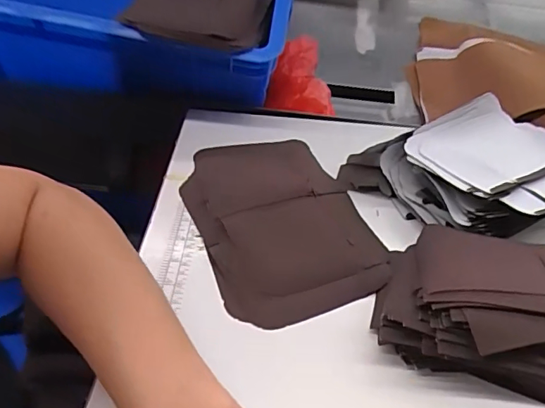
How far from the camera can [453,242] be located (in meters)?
0.399

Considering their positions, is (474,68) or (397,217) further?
(474,68)

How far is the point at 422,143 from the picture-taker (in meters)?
0.490

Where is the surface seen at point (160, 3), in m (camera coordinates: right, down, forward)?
(-0.158, -0.283, 0.726)

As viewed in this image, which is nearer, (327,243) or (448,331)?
(448,331)

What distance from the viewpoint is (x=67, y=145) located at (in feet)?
2.480

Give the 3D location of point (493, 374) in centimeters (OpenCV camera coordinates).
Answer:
(15.0, 11.6, 33.1)

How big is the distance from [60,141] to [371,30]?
51.0cm

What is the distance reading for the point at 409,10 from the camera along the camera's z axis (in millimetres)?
845

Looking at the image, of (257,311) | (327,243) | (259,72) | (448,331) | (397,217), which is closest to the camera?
(448,331)

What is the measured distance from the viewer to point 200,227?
0.449 meters

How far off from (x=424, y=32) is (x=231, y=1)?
344 millimetres

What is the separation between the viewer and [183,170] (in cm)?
51.5

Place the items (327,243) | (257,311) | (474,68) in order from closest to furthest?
(257,311) → (327,243) → (474,68)

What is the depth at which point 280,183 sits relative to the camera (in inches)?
18.79

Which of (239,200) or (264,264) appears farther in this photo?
(239,200)

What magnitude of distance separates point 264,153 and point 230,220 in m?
0.123

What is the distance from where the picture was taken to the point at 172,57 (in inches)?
22.27

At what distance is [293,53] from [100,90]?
26.0cm

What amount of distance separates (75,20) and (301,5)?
1.377ft

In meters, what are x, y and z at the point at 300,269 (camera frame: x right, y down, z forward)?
(0.023, 0.053, 0.403)

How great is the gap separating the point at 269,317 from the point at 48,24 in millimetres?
413

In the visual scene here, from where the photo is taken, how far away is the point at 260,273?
39.7 centimetres
